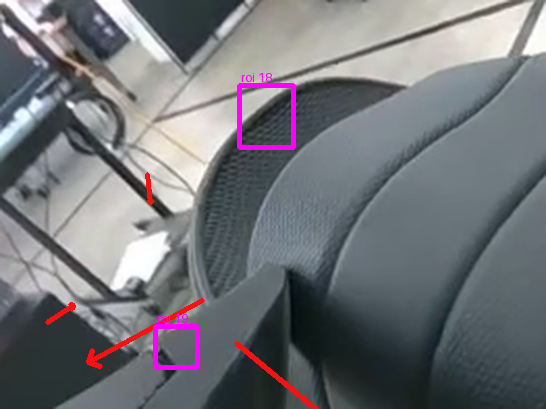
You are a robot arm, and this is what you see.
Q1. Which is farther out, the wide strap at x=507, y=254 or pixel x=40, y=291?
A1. pixel x=40, y=291

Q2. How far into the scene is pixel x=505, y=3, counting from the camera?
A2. 290.3 cm

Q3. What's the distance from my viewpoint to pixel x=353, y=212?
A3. 10.4 cm

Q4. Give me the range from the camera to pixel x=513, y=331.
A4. 7.8 cm

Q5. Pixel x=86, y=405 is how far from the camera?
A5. 6.6 cm

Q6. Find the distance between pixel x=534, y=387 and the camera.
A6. 7.5 cm

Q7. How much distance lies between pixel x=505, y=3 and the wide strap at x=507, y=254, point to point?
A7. 313.3 cm

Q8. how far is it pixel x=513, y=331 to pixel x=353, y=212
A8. 3.3 cm

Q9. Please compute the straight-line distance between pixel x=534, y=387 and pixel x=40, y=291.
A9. 265.7 cm

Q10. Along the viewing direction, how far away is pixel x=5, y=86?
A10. 301.9 cm

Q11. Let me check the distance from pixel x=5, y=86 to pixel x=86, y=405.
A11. 320.8 cm

